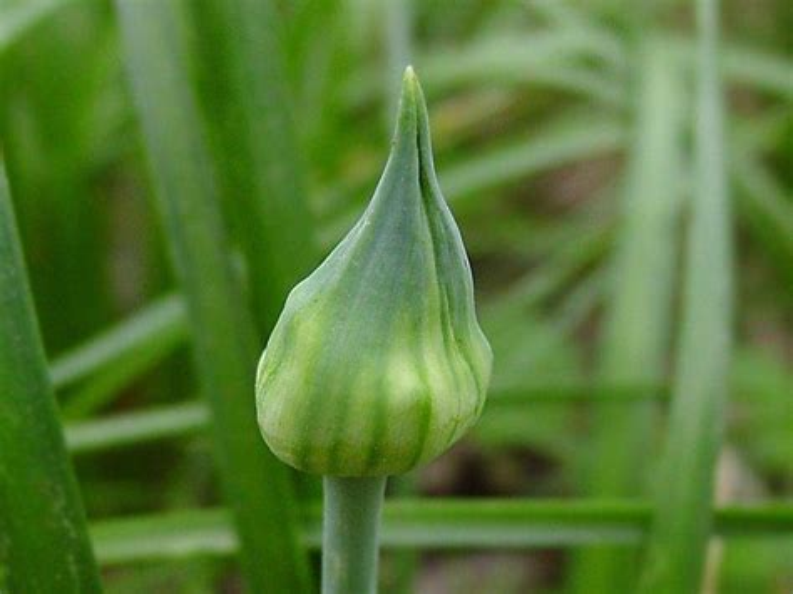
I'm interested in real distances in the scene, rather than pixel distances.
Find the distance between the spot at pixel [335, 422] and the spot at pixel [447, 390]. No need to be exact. 8 mm
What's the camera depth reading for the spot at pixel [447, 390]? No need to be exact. 143 mm
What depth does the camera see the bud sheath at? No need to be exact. 142 mm
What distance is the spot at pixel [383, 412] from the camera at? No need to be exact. 142 mm
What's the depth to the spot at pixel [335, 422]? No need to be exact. 142 mm
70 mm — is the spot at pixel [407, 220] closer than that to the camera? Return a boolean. false
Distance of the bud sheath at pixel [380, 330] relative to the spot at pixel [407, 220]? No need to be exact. 7 mm
